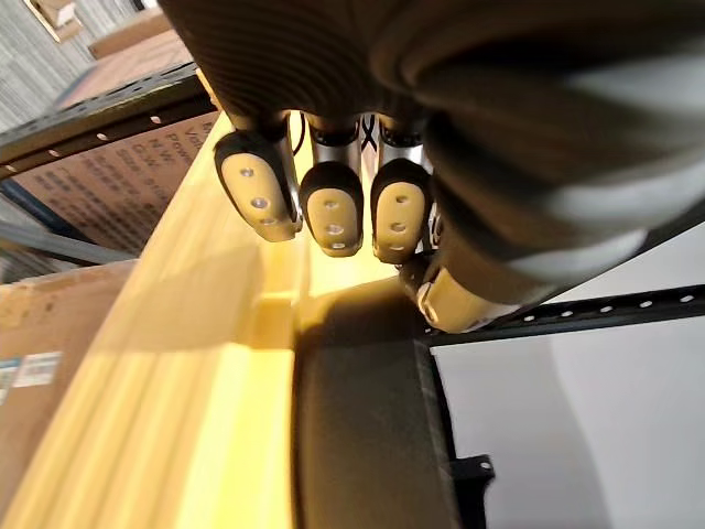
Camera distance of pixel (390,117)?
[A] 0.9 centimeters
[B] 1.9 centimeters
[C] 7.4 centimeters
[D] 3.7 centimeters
C

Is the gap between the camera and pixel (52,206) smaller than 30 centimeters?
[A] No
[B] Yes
A

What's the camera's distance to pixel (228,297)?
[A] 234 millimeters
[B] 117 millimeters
B

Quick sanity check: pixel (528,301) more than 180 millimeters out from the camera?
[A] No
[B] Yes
A

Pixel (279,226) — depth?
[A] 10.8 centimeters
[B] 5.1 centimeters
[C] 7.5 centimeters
A

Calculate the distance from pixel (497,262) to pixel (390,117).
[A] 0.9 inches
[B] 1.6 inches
B

